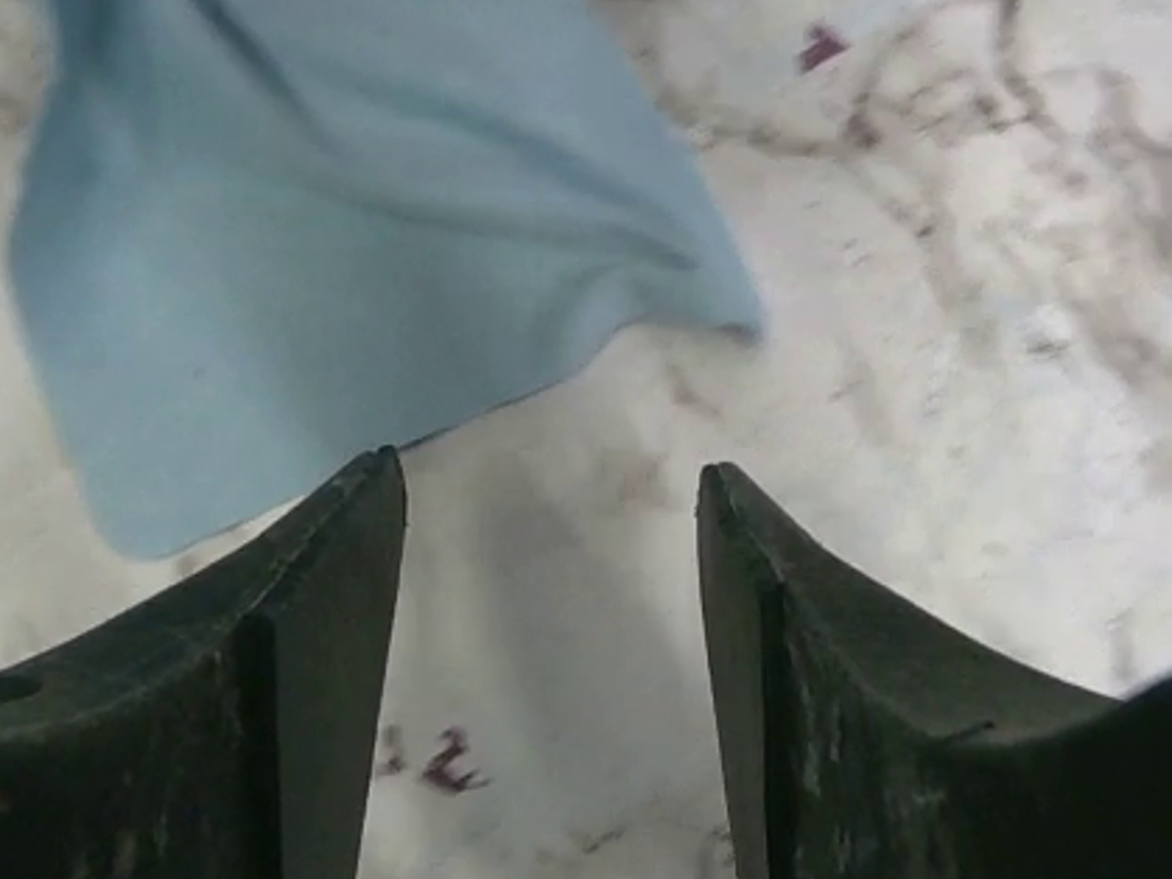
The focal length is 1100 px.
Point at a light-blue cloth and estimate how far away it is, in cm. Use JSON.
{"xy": [359, 183], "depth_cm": 19.2}
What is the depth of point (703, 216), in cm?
18.9
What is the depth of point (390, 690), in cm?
17.8
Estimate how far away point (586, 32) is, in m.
0.194
